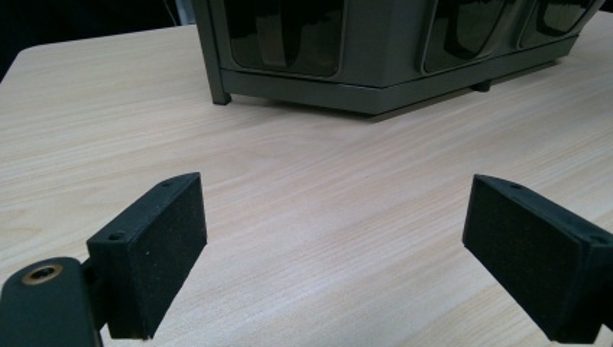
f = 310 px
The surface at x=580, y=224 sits 66 mm from the camera.
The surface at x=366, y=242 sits 158 mm from the camera.
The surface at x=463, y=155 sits 216 mm from the camera.
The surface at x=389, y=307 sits 131 mm from the camera.
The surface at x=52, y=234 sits 163 mm from the camera.
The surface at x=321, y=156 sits 216 mm from the camera.
